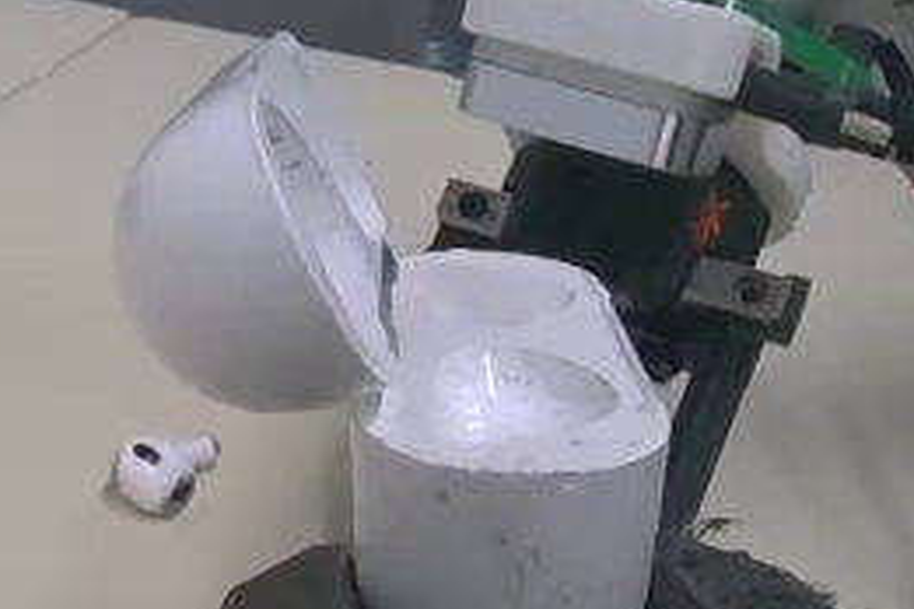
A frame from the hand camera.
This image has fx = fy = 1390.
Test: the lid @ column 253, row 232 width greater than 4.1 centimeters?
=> No
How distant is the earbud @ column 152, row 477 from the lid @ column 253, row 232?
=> 19.9 centimeters
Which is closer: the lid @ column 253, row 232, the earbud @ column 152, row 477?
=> The lid
